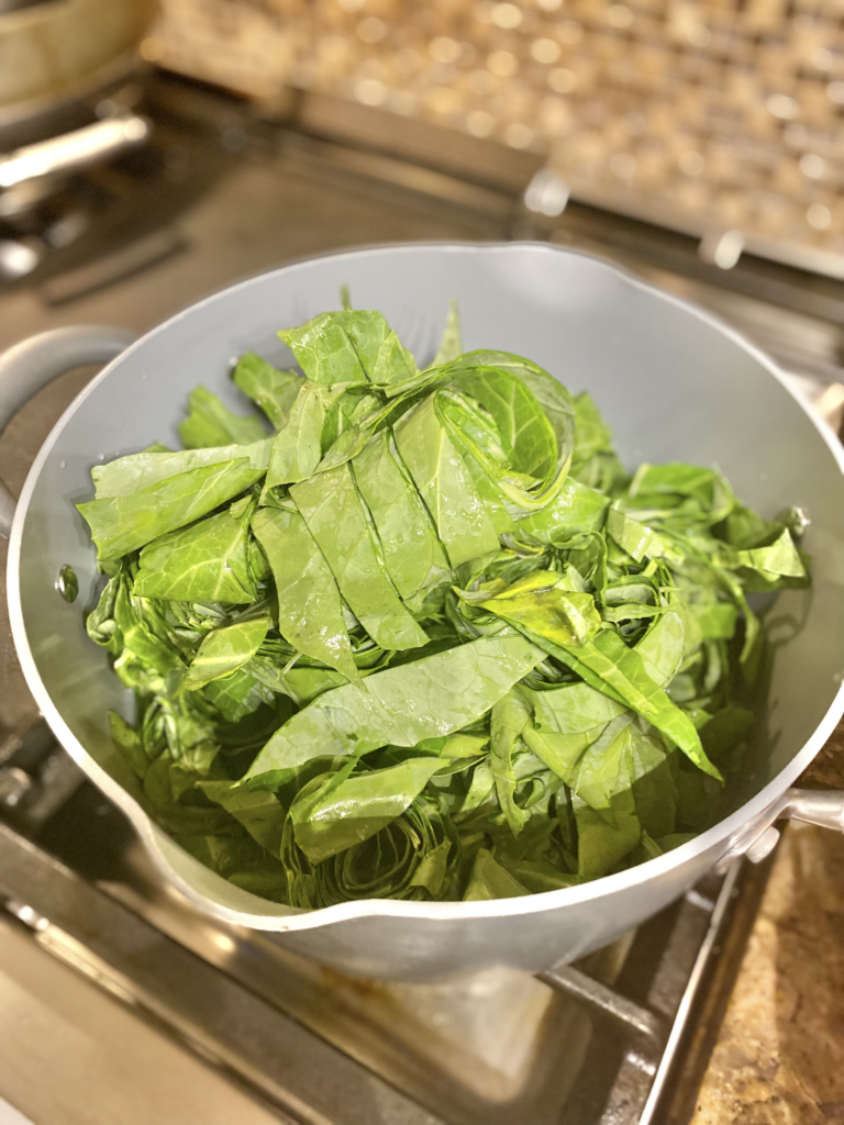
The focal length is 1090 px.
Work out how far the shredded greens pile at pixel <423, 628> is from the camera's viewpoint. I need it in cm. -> 35.9 centimetres
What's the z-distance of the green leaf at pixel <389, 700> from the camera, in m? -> 0.332 metres
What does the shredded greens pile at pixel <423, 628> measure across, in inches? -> 8.0 inches
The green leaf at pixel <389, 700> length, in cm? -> 9.5 centimetres
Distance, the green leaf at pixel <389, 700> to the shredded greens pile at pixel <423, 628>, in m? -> 0.035 metres
